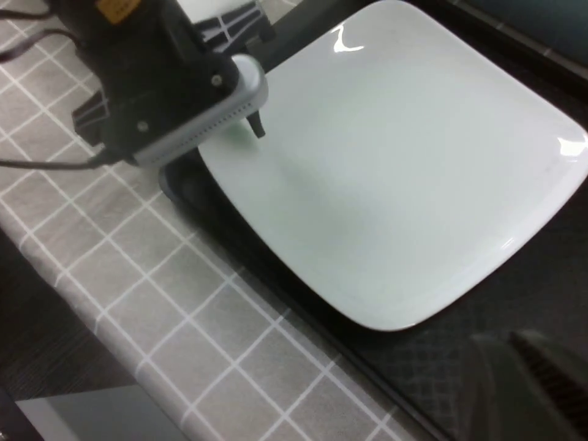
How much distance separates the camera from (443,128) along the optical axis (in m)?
0.451

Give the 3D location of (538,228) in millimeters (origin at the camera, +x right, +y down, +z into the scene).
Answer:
(176, 6, 399)

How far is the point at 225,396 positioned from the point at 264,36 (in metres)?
0.243

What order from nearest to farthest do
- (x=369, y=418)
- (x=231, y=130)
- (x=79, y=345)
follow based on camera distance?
(x=369, y=418), (x=231, y=130), (x=79, y=345)

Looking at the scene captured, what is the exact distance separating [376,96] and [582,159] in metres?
0.166

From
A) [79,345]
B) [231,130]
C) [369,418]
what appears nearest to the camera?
[369,418]

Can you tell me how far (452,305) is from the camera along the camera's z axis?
0.391 meters

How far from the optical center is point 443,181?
0.430 m

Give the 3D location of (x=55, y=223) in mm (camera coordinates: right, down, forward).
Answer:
(-188, 3, 441)

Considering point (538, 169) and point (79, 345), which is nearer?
point (538, 169)

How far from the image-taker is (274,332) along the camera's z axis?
394 mm

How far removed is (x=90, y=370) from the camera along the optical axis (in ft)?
3.620

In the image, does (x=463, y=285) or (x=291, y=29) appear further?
(x=291, y=29)

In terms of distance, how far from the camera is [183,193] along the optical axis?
17.49 inches

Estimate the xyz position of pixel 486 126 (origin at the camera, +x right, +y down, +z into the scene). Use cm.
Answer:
(15.4, -7.5, 44.6)

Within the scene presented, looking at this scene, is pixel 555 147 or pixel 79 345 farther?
pixel 79 345

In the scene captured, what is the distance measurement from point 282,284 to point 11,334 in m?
0.952

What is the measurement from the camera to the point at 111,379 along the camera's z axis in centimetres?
109.2

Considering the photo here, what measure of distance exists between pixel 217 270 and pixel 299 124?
0.140 meters

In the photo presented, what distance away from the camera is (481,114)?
17.74 inches

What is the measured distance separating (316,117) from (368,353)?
0.199 metres

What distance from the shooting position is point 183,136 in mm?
300

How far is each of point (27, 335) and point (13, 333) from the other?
2.9 cm
